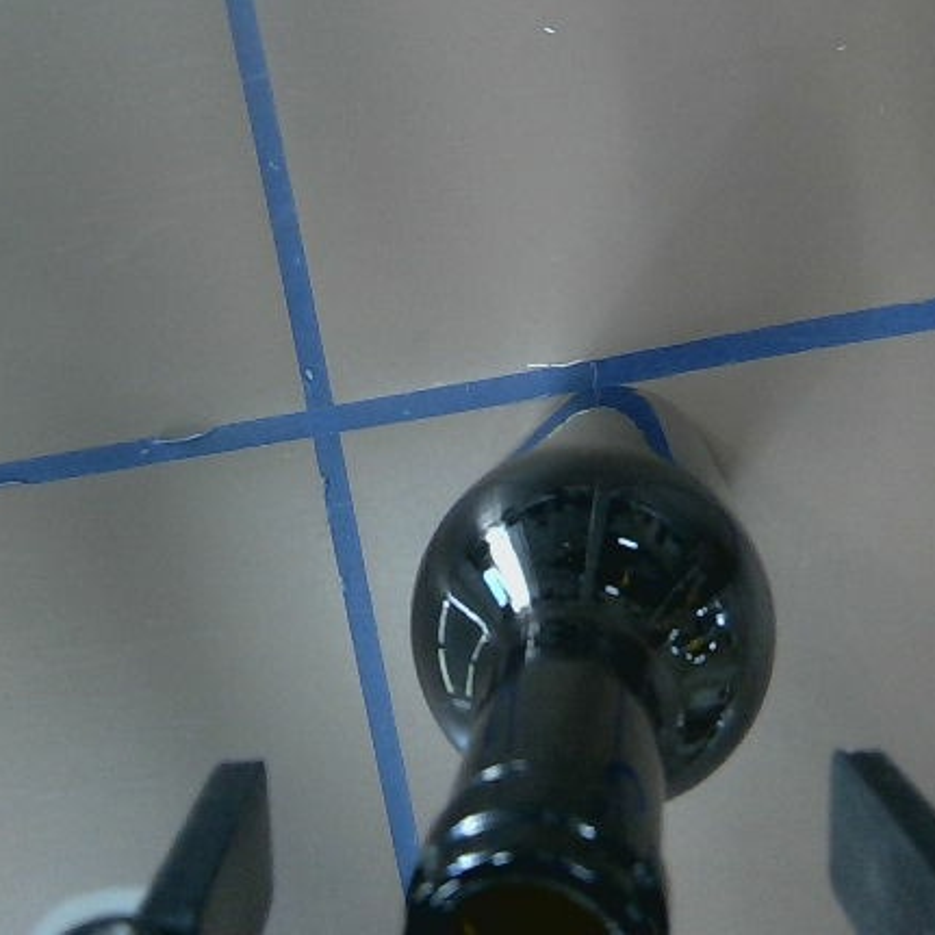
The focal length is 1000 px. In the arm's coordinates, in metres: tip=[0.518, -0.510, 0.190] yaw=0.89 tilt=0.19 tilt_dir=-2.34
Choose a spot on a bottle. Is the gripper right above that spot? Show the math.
Bottle: at (595, 610)
Going straight down, the gripper lands at: (610, 540)
Offset right in the picture: about 0.008 m
Offset up in the picture: about 0.026 m (as if seen from straight overhead; perspective puts the point's pixel below the landing spot)
Picture right, in the arm's axes = (cos(yaw), sin(yaw)) = (cos(0.89), sin(0.89)) = (0.629, 0.777)
Picture up, in the arm's axes = (-sin(yaw), cos(yaw)) = (-0.777, 0.629)
Move = offset right * picture right + offset up * picture up = 0.008 * (0.629, 0.777) + 0.026 * (-0.777, 0.629) = (-0.015, 0.023) m
Goal = tip + move = (0.518, -0.510) + (-0.015, 0.023) = (0.503, -0.487) m
Length of the move = sqrt((-0.015)^2 + 0.023^2) = 0.027 m
Lined up (within 0.02 m)? 0.027 >= 0.02, so no
